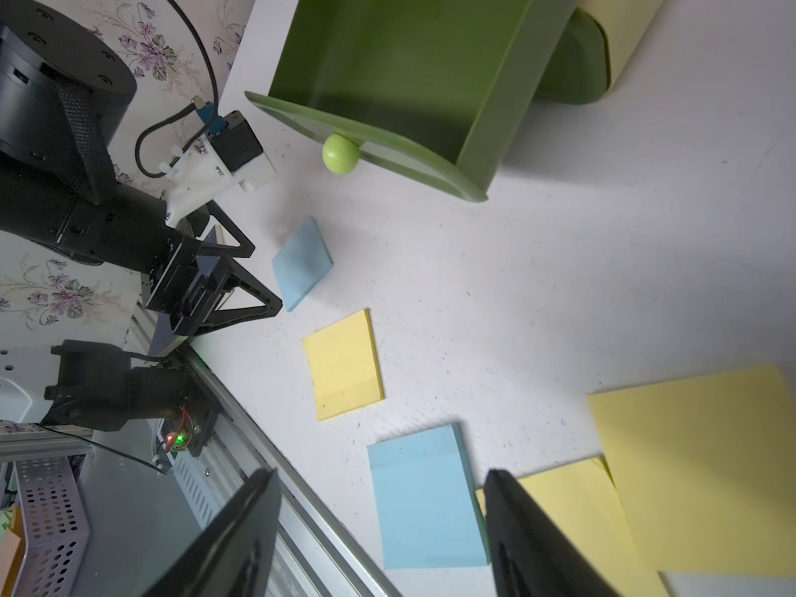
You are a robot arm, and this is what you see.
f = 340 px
What is the fingertip distance to the light blue sticky note at (428,508), in centimetres?
=> The separation between the fingertips and the light blue sticky note at (428,508) measures 16.9 centimetres.
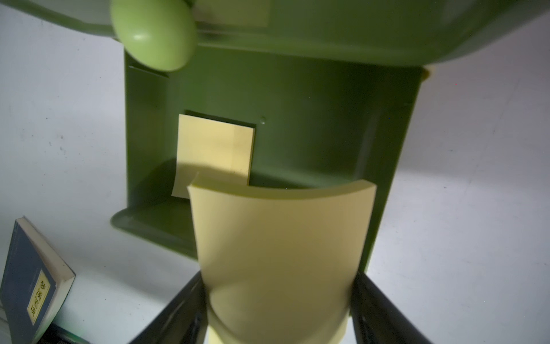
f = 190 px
What is the fingertip distance to the yellow sticky note at (214,144), in centimetres?
=> The separation between the fingertips and the yellow sticky note at (214,144) measures 12.7 centimetres.
